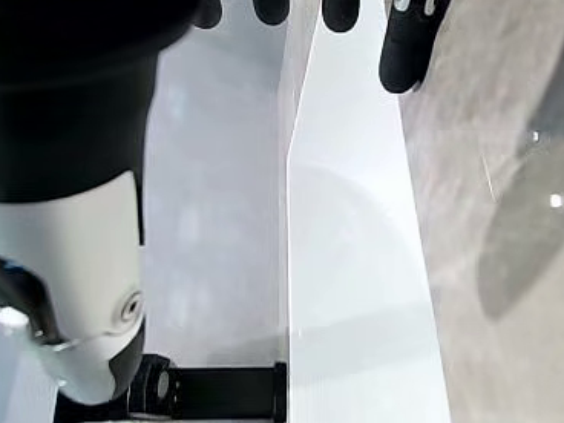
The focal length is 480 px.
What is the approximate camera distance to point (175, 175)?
0.59m

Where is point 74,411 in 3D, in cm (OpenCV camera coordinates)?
(-15.6, 14.9, 38.6)

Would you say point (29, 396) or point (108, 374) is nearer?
point (108, 374)

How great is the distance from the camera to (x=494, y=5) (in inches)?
3.84

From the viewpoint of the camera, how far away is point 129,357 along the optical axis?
88mm

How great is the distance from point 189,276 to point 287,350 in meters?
0.17

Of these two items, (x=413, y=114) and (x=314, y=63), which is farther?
(x=314, y=63)

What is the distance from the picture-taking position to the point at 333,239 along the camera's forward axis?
0.45 m

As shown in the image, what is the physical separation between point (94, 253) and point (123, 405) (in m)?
0.32

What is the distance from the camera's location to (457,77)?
0.11 m

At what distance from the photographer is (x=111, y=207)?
7.2 centimetres

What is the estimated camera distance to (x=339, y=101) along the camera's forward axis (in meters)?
0.39

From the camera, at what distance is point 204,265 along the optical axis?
54.9cm

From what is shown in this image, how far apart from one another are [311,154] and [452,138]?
34.8 centimetres

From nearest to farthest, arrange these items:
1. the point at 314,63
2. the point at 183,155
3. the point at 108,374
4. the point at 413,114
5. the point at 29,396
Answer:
the point at 108,374 < the point at 413,114 < the point at 314,63 < the point at 29,396 < the point at 183,155

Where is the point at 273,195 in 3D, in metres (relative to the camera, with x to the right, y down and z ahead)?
(-0.011, -0.020, 0.592)

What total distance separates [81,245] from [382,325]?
36.4 cm

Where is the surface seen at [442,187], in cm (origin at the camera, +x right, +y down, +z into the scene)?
(4.0, -0.6, 11.9)

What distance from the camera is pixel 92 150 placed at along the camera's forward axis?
0.06m

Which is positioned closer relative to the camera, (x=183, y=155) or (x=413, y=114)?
(x=413, y=114)

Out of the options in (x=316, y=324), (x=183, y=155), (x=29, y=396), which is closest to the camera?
(x=316, y=324)

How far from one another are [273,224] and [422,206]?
444 mm

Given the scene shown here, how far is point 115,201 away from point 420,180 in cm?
9.0
